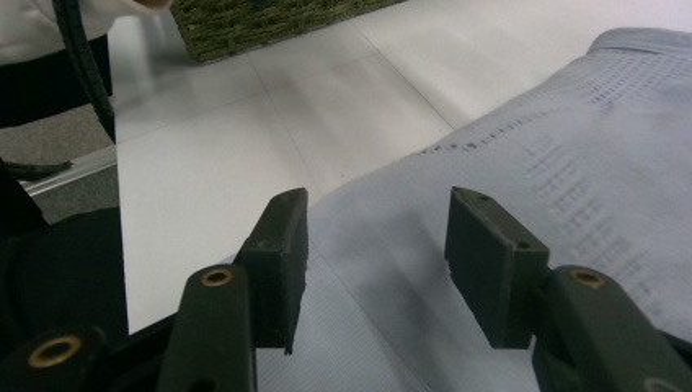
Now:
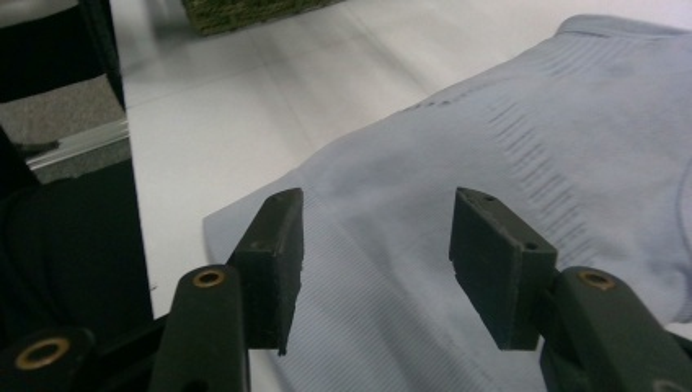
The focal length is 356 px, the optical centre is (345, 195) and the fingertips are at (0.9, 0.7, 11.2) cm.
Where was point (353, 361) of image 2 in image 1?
out of view
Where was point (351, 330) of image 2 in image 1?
out of view
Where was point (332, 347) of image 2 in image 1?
out of view
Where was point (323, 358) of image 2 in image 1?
out of view
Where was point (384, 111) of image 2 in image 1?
[396, 142]
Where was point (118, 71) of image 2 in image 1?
[109, 106]
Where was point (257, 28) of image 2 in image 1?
[257, 51]
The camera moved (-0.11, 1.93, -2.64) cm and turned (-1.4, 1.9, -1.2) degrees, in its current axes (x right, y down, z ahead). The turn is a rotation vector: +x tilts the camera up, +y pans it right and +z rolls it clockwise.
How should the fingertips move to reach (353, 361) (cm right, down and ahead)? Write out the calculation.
In image 1: out of view, so can't triangulate
Depth by eye ≈ 14.6 cm
Right of the camera = (x - centre x) * depth / focal length = (353 - 345) * 14.6 / 356 = 0.3 cm
Down from the camera = (y - centre y) * depth / focal length = (361 - 195) * 14.6 / 356 = 6.8 cm
Offset = (right, down, depth) - fingertips = (0.3, 6.8, 14.6) - (0.9, 0.7, 11.2) = (-0.6, 6.1, 3.4) cm
Between the fingers? no
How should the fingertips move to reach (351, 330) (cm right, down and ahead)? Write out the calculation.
In image 1: out of view, so can't triangulate
Depth by eye ≈ 15.1 cm
Right of the camera = (x - centre x) * depth / focal length = (351 - 345) * 15.1 / 356 = 0.3 cm
Down from the camera = (y - centre y) * depth / focal length = (330 - 195) * 15.1 / 356 = 5.7 cm
Offset = (right, down, depth) - fingertips = (0.3, 5.7, 15.1) - (0.9, 0.7, 11.2) = (-0.6, 5.0, 3.9) cm
Between the fingers? no
